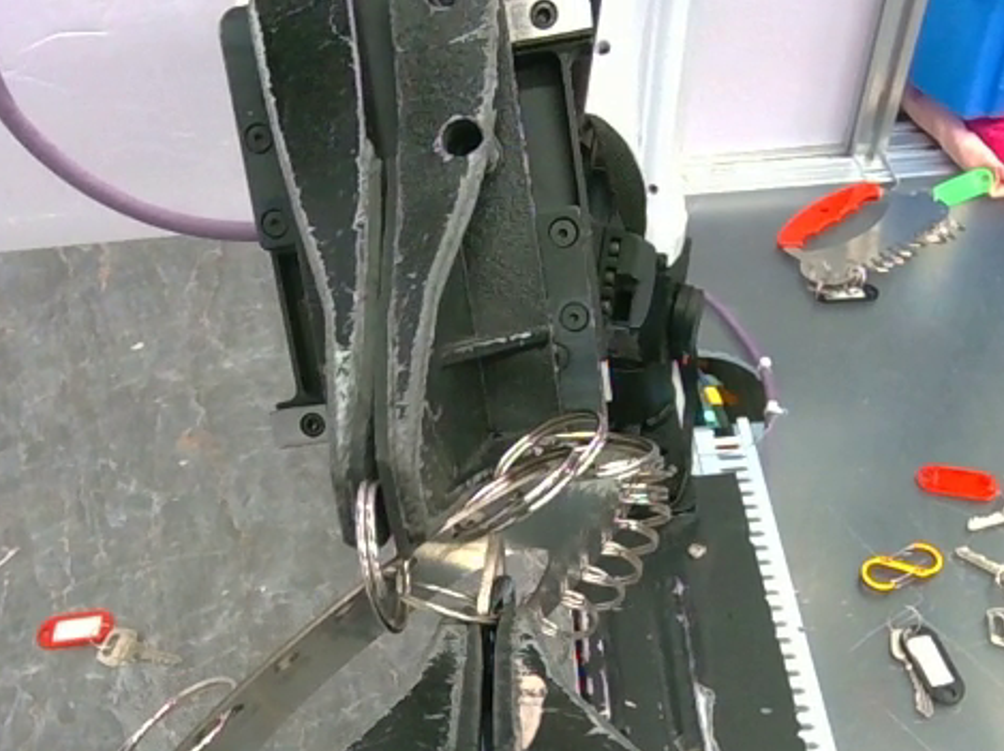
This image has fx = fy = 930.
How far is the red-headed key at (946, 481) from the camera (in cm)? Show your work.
Real size ≈ 5.2 cm
Opposite edges: (916, 477), (1001, 489)
Size in the image = √((1001 - 916)² + (489 - 477)²) = 86 px
Distance from the camera = focal length · real size / size in the image = 930 · 5.2 / 86 = 56.2 cm
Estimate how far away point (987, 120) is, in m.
0.789
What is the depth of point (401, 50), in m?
0.173
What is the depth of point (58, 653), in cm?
56.5
